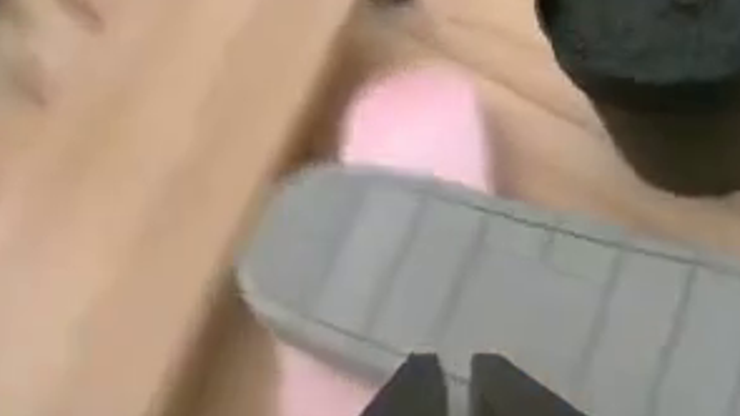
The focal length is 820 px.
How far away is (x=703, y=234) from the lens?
1.179 ft

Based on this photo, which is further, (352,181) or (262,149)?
(262,149)

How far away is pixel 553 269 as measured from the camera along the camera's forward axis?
297mm

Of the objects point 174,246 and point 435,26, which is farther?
point 435,26

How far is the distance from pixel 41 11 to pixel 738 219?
0.571 metres

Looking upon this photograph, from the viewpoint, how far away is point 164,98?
1.608ft

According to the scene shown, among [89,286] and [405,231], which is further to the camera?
[89,286]

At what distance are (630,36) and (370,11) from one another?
0.772 ft

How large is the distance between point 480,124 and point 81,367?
0.226 metres

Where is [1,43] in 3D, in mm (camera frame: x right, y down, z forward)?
(-302, -135, 679)

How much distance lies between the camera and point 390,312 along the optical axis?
0.305m

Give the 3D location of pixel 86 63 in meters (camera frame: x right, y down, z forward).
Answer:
(-0.185, -0.094, 0.540)

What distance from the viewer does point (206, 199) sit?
423mm

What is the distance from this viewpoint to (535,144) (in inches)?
16.69

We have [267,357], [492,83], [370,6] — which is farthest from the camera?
[370,6]

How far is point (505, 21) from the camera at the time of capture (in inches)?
18.83

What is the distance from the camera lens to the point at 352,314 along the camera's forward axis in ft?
1.019

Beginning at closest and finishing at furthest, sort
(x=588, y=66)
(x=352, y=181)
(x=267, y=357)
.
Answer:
1. (x=588, y=66)
2. (x=352, y=181)
3. (x=267, y=357)

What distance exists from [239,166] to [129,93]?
120 mm

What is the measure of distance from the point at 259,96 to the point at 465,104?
12.1 cm

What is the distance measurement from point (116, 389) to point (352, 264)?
0.134m

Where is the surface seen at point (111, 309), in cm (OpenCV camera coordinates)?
(-12.8, 5.1, 40.4)

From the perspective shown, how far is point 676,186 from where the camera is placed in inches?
14.45
